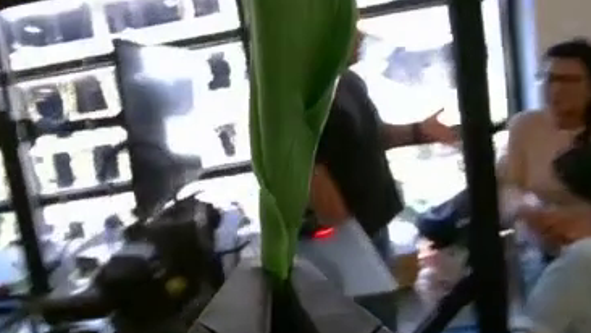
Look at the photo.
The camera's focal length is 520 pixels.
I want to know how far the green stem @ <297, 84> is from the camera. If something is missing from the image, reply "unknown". Approximately 0.099 m.
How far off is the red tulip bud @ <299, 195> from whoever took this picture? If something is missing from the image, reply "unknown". unknown
